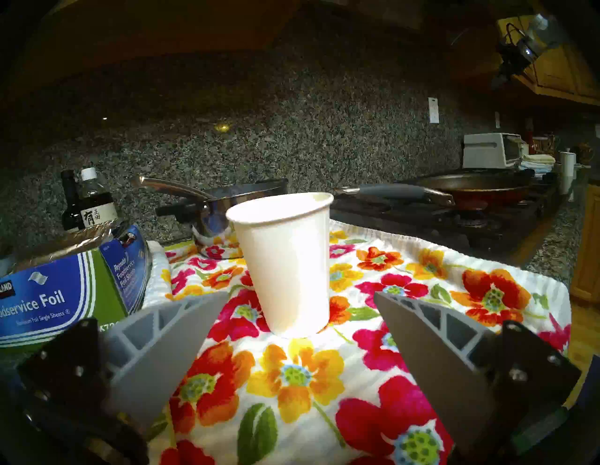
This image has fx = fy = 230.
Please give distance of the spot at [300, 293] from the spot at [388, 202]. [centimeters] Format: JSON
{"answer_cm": 40.2}
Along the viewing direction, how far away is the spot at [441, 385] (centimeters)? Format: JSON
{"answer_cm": 6.3}
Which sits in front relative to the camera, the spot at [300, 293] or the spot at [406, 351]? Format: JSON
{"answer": "spot at [406, 351]"}
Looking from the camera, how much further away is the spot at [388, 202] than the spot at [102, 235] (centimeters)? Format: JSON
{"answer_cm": 22.6}
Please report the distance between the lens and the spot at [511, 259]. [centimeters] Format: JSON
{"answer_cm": 24.1}
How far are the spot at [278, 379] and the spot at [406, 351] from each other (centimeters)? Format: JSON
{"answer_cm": 9.9}
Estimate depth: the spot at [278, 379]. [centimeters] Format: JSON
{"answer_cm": 14.6}
